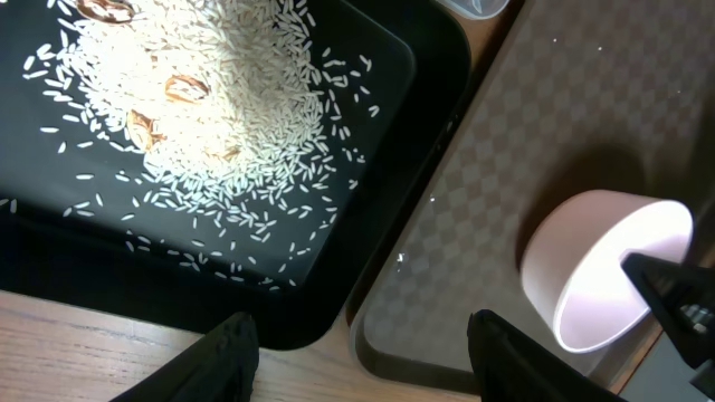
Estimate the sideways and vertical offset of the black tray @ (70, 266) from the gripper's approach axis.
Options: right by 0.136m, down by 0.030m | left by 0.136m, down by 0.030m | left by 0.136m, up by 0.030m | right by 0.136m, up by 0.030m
left by 0.136m, down by 0.030m
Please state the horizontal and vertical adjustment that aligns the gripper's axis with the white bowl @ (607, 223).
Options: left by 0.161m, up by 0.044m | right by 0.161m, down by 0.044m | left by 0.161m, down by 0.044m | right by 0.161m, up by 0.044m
right by 0.161m, down by 0.044m
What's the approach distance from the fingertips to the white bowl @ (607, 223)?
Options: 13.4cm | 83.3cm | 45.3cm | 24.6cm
13.4cm
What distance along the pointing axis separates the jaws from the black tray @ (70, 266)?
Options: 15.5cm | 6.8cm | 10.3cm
6.8cm
